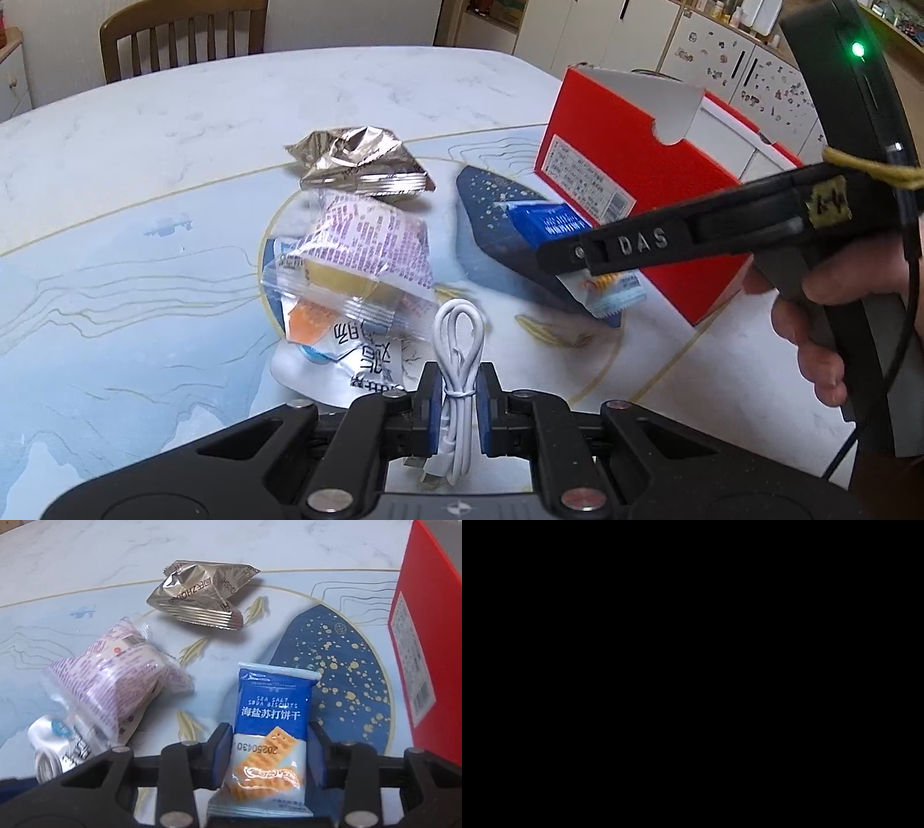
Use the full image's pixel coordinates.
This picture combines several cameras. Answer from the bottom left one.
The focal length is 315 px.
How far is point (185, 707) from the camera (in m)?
0.224
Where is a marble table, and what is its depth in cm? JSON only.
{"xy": [235, 520], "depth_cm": 40.3}
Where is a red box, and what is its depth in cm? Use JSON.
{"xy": [459, 689], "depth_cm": 14.0}
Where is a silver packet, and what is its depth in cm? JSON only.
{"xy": [201, 596], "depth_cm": 24.3}
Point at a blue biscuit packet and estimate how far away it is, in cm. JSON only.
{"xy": [269, 727], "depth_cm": 14.5}
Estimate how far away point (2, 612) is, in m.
0.318
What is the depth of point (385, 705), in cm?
21.8
